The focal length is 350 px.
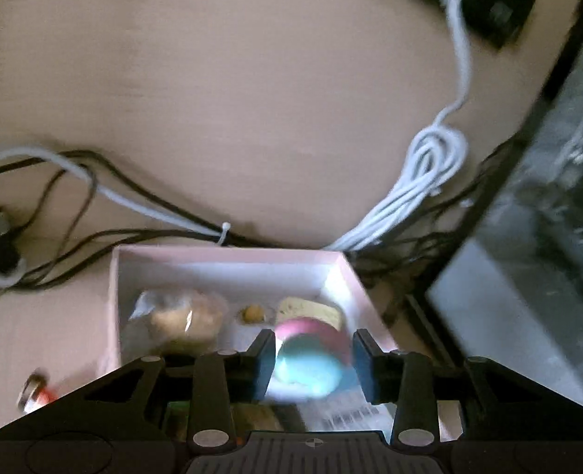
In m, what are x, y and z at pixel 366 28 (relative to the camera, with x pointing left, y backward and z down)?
(-0.059, -0.249, -0.172)

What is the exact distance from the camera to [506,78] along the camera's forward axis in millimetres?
306

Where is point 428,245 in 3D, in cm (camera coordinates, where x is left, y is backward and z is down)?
(-16.3, -39.9, 0.9)

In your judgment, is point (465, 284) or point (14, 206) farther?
point (465, 284)

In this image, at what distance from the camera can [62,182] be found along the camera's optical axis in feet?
0.856

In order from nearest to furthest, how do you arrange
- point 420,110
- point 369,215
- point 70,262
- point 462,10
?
point 462,10, point 70,262, point 420,110, point 369,215

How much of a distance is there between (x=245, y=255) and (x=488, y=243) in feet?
0.750

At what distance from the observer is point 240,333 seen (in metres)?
0.279

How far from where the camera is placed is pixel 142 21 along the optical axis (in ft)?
0.664

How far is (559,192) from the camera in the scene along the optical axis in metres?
0.246

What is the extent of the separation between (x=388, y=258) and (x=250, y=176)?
0.193 m

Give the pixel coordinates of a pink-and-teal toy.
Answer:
[308,360]

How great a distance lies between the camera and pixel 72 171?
0.807 feet

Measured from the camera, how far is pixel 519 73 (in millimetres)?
303

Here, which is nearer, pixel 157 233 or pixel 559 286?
pixel 559 286

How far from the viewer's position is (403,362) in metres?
0.096

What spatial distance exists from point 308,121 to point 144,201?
16.1cm

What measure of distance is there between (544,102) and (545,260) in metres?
0.142
